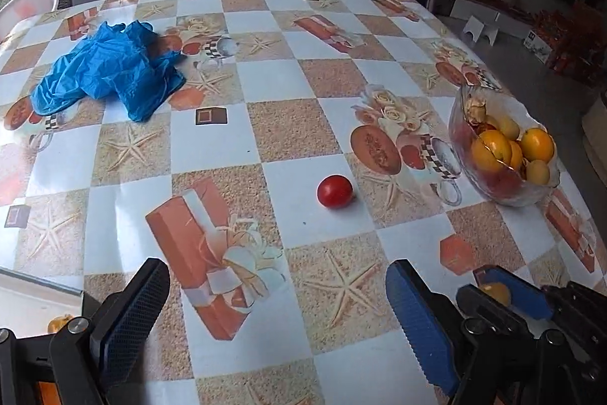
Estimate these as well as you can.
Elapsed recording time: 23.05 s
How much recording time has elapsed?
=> The elapsed recording time is 23.05 s.
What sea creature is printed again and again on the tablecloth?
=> a starfish
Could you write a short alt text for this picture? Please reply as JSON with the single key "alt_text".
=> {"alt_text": "A gripper reaching over a patterned tablecloth with a small red fruit, a clear bowl of fruit and a crumpled blue item on it."}
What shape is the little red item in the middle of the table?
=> It is round, like a slightly oval ball.
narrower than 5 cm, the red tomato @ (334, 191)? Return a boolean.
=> true
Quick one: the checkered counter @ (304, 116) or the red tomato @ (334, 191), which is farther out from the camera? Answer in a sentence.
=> My answer is the checkered counter.
